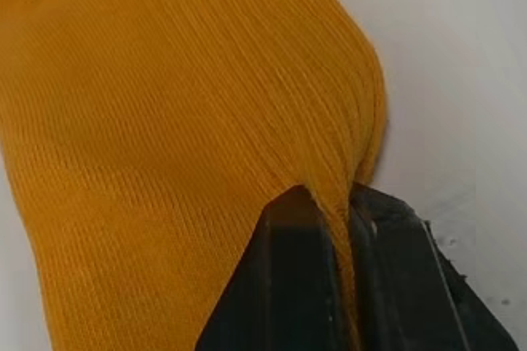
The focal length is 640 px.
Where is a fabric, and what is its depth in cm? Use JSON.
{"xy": [163, 56], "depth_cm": 12.1}
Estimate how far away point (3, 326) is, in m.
0.12
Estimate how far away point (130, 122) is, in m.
0.12
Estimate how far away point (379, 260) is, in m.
0.07
